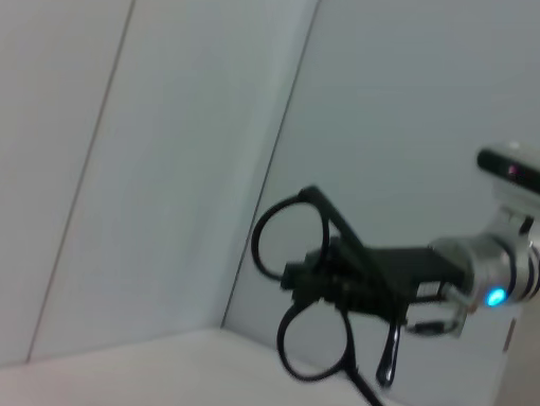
How far from the camera would you say the surface at (214, 172) is, in metres? Roughly is fine. Tell me briefly. Answer: Approximately 0.81 meters.
Relative to the camera, is the surface at (225, 244) farther off than the surface at (208, 402)? (Y/N) Answer: Y
How much more remote from the camera is the surface at (436, 0) than the surface at (70, 265), in metres? Roughly is fine. Tell me briefly. Answer: Something like 0.24 meters.
How far off is the surface at (307, 121) from whoever took this picture, in metres? Roughly is fine. Tell me briefly. Answer: The surface at (307, 121) sits about 0.92 meters away.
Need depth of the surface at (456, 153) from the camera. [metres] Roughly is fine. Tell me briefly. Answer: Maybe 0.85 meters.
I want to know how far the surface at (307, 121) is from the surface at (225, 244). [metres] Roughly is fine. Tell me briefly. Answer: ~0.21 meters
I need the actual distance from the surface at (214, 172) to the surface at (436, 0), not the on-screen one. [metres] Roughly is fine. Tell me briefly. Answer: The distance is about 0.38 meters.
